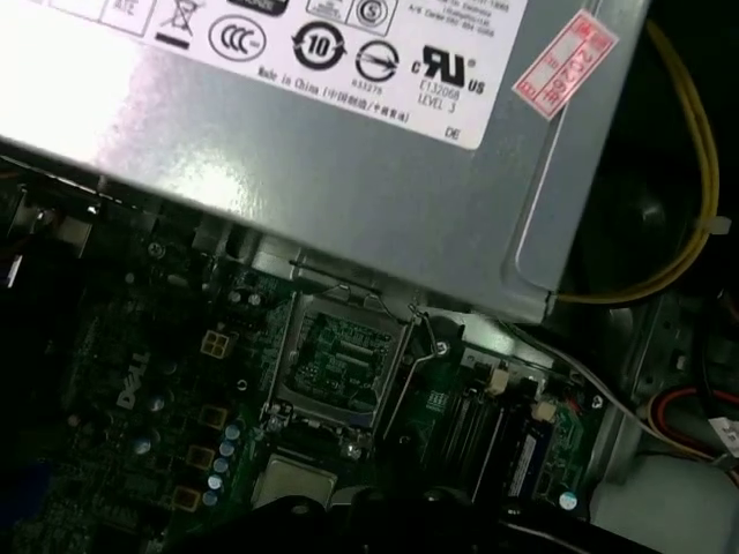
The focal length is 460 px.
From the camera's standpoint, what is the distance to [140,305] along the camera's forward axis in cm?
20.2

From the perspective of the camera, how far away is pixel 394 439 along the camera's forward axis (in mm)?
201

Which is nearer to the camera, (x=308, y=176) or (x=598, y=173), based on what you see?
(x=308, y=176)

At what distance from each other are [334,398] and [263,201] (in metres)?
0.15

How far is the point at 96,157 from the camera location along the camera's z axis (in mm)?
62

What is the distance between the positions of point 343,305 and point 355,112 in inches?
5.77

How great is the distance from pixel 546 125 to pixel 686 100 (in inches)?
3.52

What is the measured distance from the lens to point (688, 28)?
0.12 meters

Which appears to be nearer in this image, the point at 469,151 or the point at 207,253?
the point at 469,151

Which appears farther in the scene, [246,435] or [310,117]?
[246,435]

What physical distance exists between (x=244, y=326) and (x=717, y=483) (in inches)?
9.18

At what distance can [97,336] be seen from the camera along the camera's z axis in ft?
0.66

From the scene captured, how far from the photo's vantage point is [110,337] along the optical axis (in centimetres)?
20.2

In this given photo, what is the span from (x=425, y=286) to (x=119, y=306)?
183 mm

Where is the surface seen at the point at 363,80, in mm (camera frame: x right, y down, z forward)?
(-1, -28, 62)

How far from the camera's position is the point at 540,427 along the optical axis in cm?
18.1

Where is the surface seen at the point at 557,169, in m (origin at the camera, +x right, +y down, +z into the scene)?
(0.025, -0.015, 0.062)

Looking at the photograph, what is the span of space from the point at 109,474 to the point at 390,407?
12.8cm

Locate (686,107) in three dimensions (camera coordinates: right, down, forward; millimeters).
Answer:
(86, -47, 122)

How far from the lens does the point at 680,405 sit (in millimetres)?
174

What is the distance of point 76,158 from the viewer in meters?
0.06
